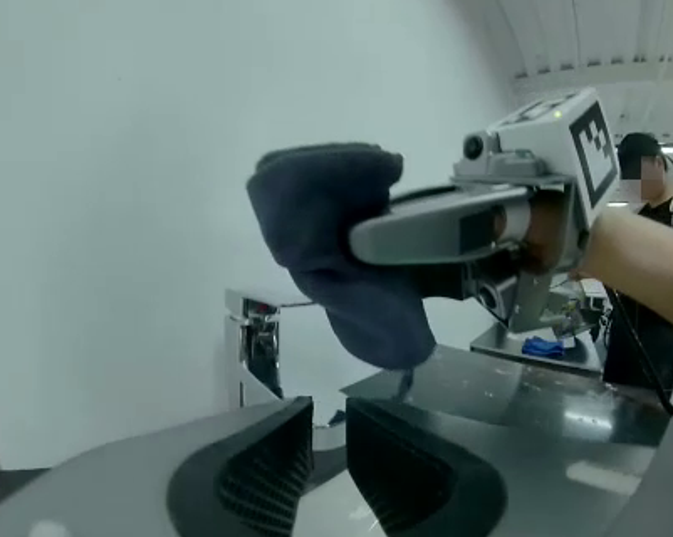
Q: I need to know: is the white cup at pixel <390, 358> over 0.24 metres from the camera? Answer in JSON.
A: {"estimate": null}
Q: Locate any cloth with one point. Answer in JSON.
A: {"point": [336, 247]}
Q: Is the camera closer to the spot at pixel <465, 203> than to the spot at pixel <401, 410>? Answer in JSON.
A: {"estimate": false}
